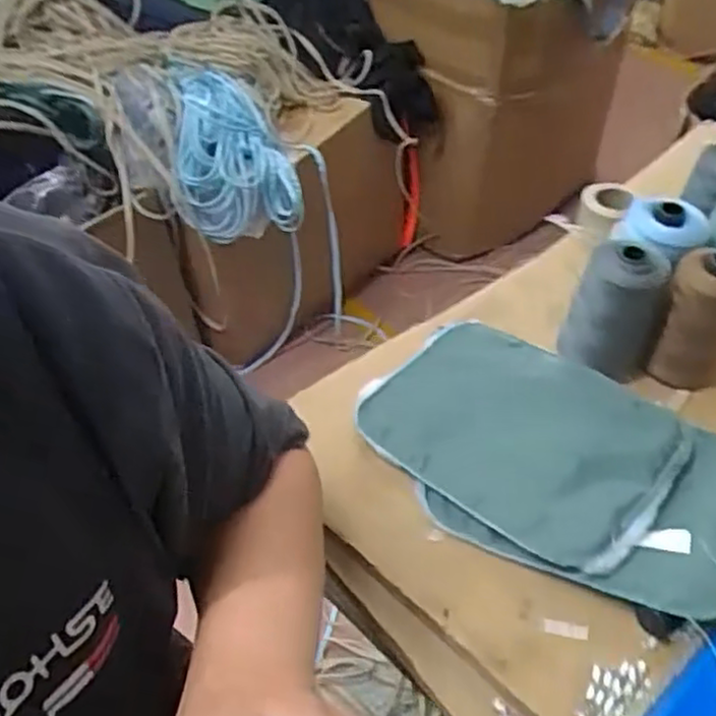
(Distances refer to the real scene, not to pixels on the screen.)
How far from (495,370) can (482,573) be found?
17.6 cm

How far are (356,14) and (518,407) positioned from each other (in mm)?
1270

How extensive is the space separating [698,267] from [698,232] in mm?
53

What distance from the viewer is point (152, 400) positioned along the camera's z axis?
0.277 metres

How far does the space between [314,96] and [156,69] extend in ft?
1.039

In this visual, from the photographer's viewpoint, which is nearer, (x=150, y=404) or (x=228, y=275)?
(x=150, y=404)

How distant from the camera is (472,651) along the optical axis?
0.473 metres

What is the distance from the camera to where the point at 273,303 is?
4.438ft

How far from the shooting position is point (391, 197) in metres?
1.538

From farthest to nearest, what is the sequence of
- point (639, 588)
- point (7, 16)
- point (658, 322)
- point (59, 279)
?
point (7, 16) → point (658, 322) → point (639, 588) → point (59, 279)

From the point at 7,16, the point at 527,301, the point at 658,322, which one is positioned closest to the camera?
the point at 658,322

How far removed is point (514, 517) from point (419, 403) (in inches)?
5.06

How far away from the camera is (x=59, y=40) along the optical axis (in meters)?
1.430

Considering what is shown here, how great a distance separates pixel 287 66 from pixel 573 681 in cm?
138.7

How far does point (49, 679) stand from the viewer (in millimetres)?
269

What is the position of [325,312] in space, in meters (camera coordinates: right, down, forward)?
(-0.074, -0.105, 1.677)

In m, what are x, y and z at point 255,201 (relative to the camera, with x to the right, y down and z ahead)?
(-0.184, -0.281, 1.304)

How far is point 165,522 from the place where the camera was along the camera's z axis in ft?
1.026

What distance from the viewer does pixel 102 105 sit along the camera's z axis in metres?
1.255

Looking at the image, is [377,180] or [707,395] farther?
[377,180]

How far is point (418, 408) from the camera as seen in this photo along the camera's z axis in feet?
1.955

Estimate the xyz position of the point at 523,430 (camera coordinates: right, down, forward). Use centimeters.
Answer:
(12.8, 5.6, 56.0)

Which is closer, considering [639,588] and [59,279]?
[59,279]
